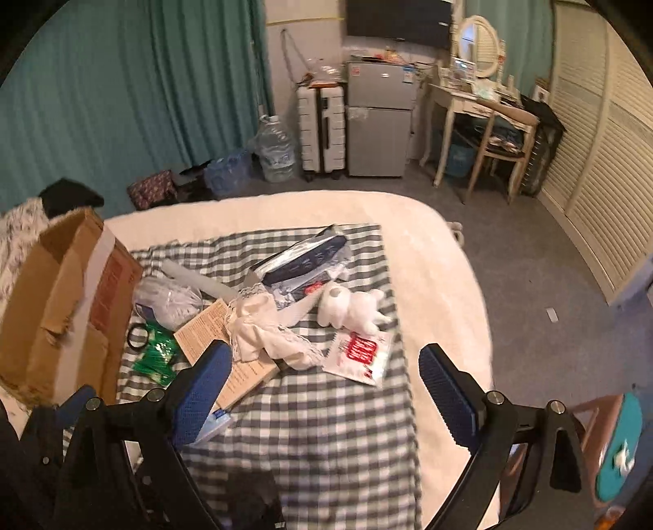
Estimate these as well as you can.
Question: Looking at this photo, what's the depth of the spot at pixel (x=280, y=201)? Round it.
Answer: The depth is 42 cm.

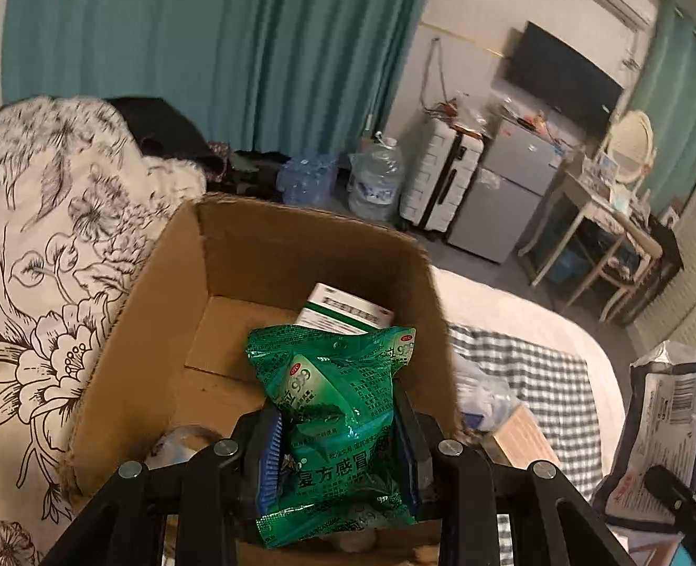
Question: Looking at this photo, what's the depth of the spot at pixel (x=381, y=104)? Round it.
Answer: The depth is 173 cm.

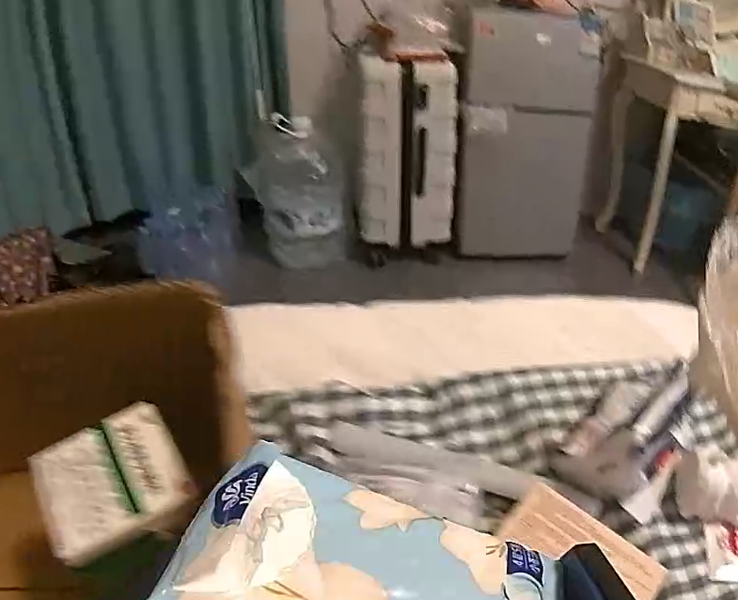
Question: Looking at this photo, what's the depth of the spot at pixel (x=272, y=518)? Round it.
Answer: The depth is 10 cm.

